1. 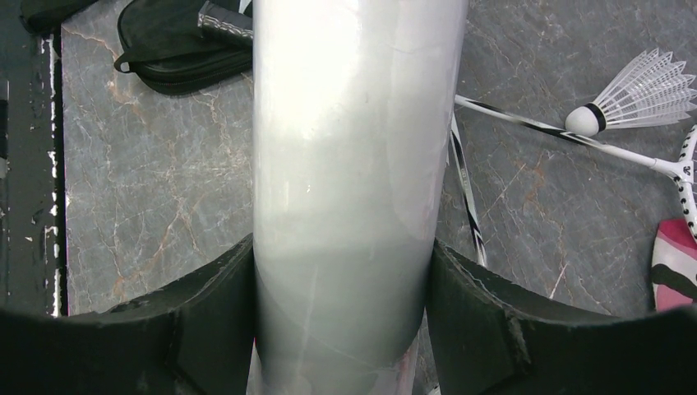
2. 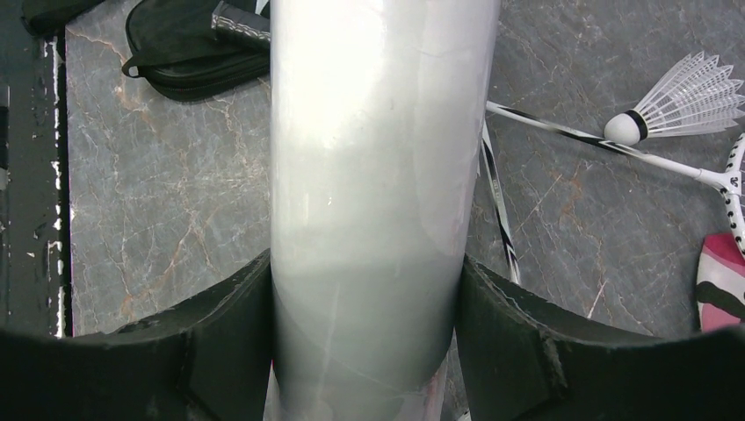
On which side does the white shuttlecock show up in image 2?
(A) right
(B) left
A
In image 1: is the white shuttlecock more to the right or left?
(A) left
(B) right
B
